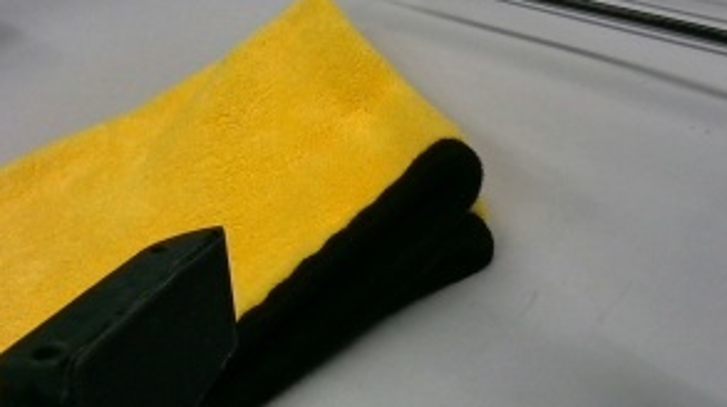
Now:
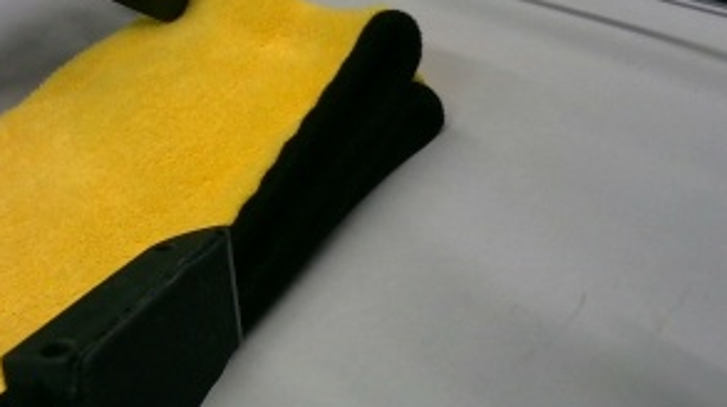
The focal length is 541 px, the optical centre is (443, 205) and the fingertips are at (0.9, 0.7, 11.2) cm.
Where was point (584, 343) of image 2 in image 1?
[534, 335]
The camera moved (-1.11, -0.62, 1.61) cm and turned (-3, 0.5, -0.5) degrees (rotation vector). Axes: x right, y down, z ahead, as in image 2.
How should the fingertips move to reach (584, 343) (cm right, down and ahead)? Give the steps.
Match in image 1: (534, 335)
Lens distortion: small
Without the rotation = (534, 335) rotated by (3, -0.5, 0.5) degrees = (527, 306)
Parallax in x = 527 - 584 = -57 px
Pixels from centre = 527 - 443 = 84 px
Depth = (focal length * move right - pixels from centre * move ahead) / parallax = (541 * (-1.11) - 84 * 1.61) / (-57) = (-600.51 - 135.24) / (-57) = -735.75 / (-57) = 12.9 cm
Right of the camera = (x - centre x) * depth / focal length = (584 - 443) * 12.9 / 541 = 3.4 cm
Down from the camera = (y - centre y) * depth / focal length = (343 - 205) * 12.9 / 541 = 3.3 cm
Offset = (right, down, depth) - fingertips = (3.4, 3.3, 12.9) - (0.9, 0.7, 11.2) = (2.5, 2.6, 1.7) cm
Is that point where the fingertips would close? no
